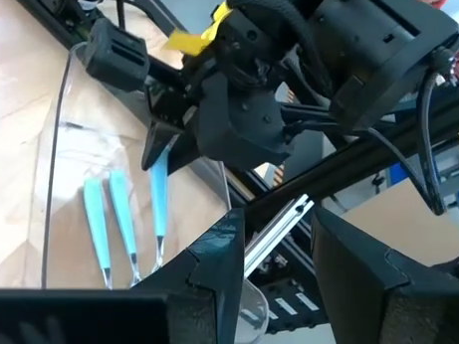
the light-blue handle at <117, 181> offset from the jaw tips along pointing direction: 21.9 centimetres
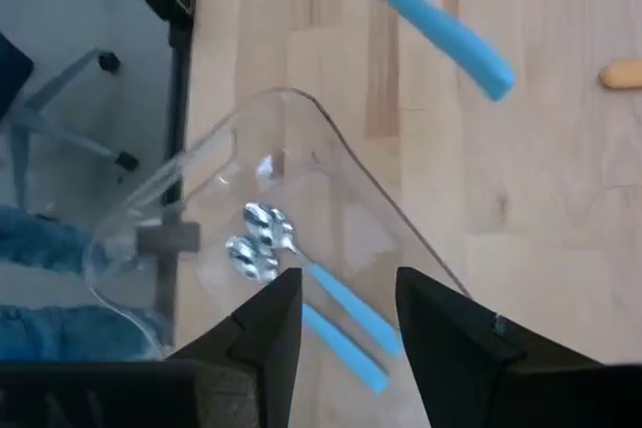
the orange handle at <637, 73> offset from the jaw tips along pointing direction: 19.1 centimetres
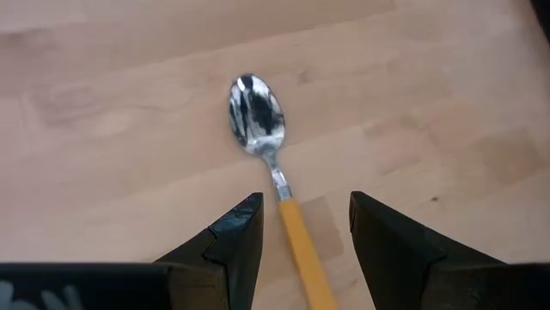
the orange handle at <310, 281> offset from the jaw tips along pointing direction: 6.6 centimetres
